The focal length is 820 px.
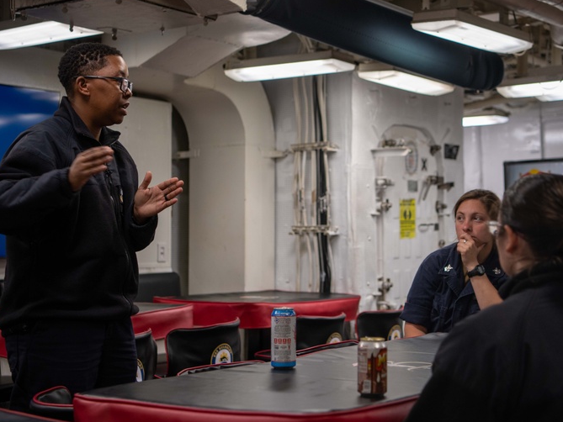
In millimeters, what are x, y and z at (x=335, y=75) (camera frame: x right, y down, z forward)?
(477, -1205, 7197)

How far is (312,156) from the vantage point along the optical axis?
727cm

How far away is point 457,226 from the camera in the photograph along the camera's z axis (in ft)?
11.6

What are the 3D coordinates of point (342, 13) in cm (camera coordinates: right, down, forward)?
(40, -130, 529)

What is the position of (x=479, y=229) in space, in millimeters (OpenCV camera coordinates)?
(849, 82, 3467)

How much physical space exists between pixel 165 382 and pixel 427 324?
1644 mm

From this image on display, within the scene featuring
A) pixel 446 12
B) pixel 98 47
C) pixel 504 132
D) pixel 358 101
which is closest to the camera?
pixel 98 47

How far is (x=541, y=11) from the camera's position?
5257mm

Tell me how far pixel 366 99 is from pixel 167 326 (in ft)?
10.5

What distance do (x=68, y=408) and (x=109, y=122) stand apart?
3.09ft

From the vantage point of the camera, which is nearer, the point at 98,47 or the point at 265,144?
the point at 98,47

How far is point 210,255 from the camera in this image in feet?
24.8

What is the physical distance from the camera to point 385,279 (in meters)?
7.36

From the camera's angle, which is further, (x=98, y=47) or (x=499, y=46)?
(x=499, y=46)

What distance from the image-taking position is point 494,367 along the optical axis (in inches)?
62.3

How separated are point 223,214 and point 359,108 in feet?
5.15

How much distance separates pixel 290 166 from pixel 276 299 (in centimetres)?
203

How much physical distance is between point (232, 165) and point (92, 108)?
473cm

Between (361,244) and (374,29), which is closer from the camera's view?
(374,29)

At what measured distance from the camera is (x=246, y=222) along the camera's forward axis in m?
7.31

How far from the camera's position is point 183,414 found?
1.95 meters

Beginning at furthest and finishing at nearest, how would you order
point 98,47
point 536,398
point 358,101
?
point 358,101, point 98,47, point 536,398

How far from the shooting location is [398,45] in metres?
5.86
